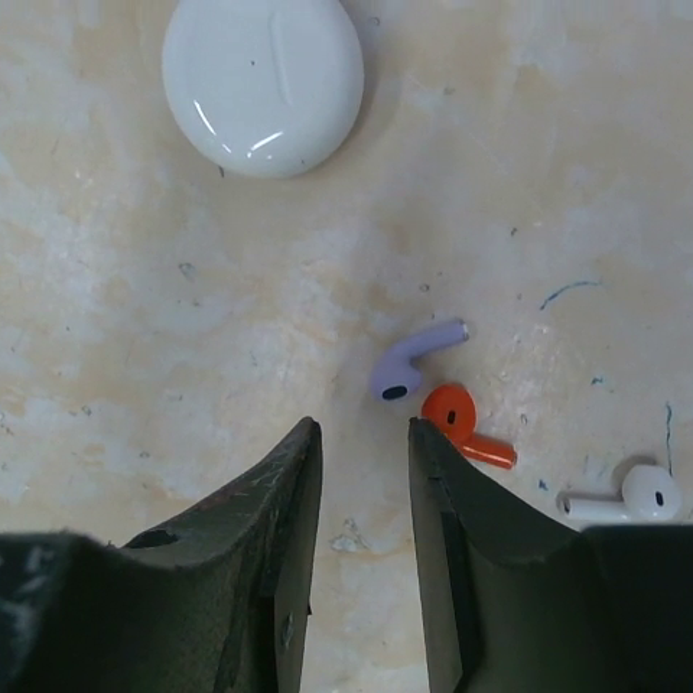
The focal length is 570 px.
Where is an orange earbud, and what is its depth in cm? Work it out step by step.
Location: (448, 407)
Edges: (432, 391), (513, 467)
Apparent size = √((513 − 432)² + (467 − 391)²) = 111 px
Physical size ≈ 3.3 cm
Distance from the camera = focal length × physical size ÷ apparent size = 570 × 3.3 ÷ 111 = 16.9 cm
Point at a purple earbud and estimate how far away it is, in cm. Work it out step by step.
Location: (397, 378)
Edges: (376, 396), (449, 322)
Apparent size = √((449 − 376)² + (396 − 322)²) = 104 px
Physical size ≈ 3.0 cm
Distance from the camera = focal length × physical size ÷ apparent size = 570 × 3.0 ÷ 104 = 16.4 cm
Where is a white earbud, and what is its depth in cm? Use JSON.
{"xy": [653, 498], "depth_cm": 15.8}
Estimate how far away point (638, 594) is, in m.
0.032
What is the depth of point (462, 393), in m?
0.161
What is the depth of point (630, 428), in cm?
16.6
